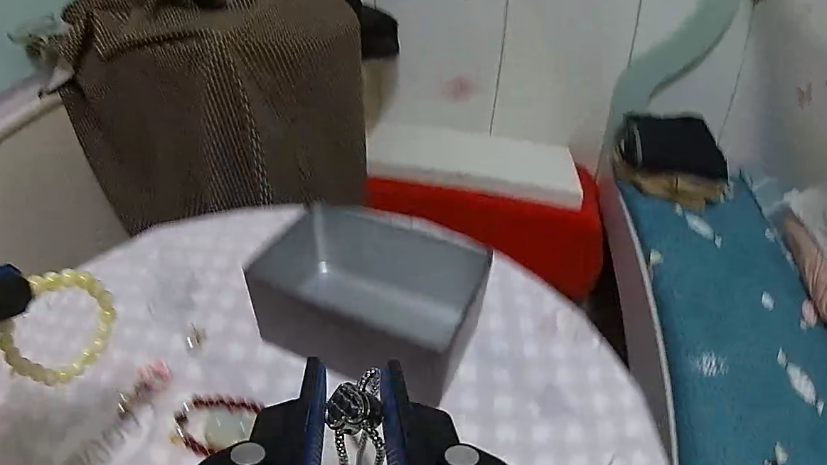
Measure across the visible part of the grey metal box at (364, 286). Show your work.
Actual size ≈ 11.4 cm
Endpoints: (334, 369), (389, 219)
Size in pixels = √((389 − 334)² + (369 − 219)²) = 160 px
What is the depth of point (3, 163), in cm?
64.4
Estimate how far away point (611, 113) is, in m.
1.128
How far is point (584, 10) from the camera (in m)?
0.975
